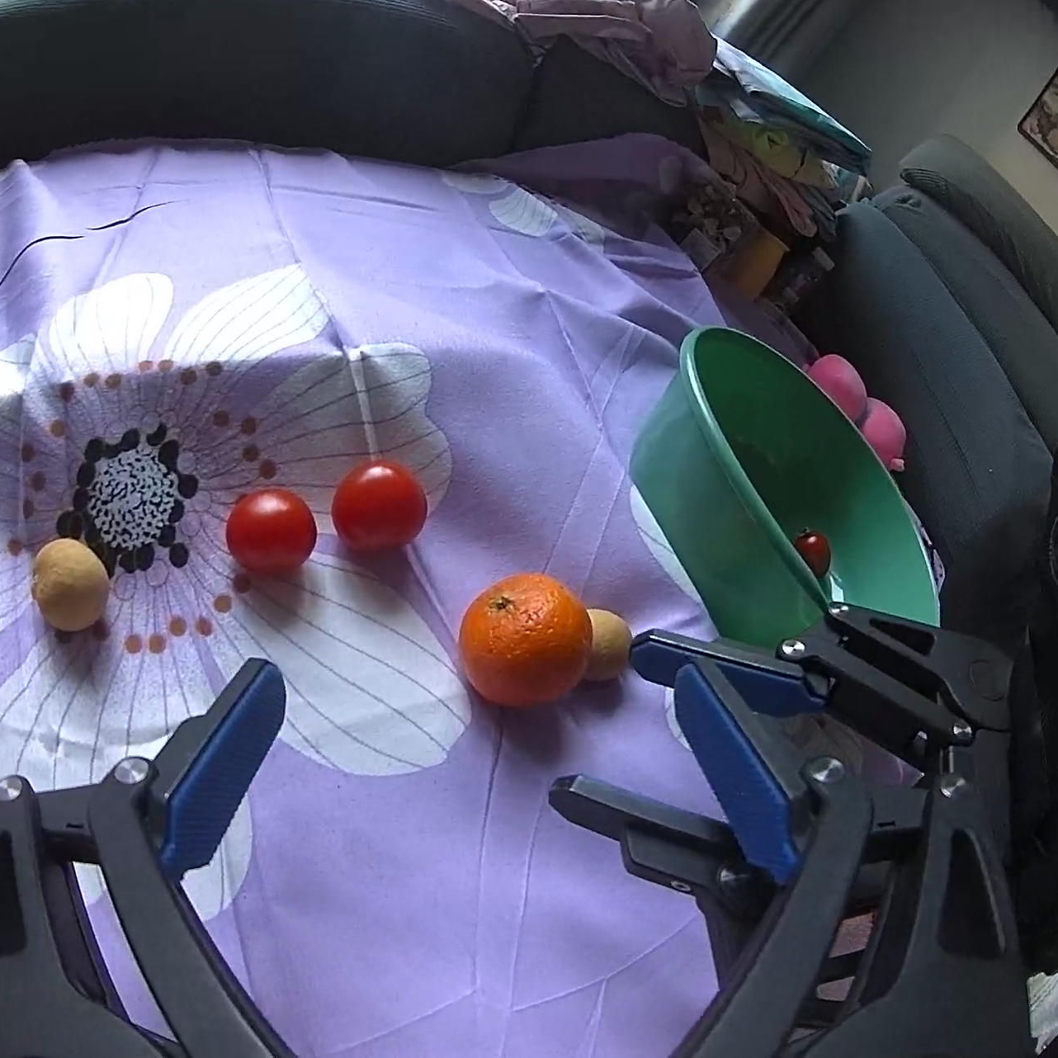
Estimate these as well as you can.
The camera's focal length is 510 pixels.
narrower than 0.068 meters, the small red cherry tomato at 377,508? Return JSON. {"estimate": true}
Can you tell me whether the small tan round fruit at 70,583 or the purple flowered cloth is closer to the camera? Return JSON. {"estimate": "small tan round fruit"}
